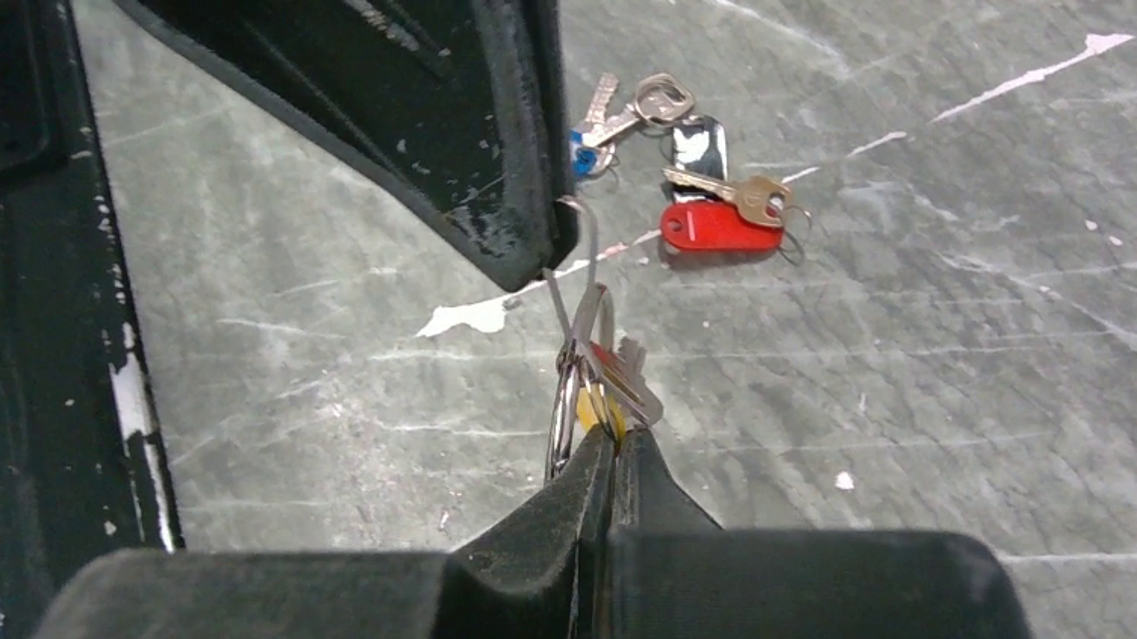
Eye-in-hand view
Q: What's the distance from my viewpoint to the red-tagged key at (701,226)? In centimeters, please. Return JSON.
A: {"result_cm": 25.3}
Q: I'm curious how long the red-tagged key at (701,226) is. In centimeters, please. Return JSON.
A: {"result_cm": 4.7}
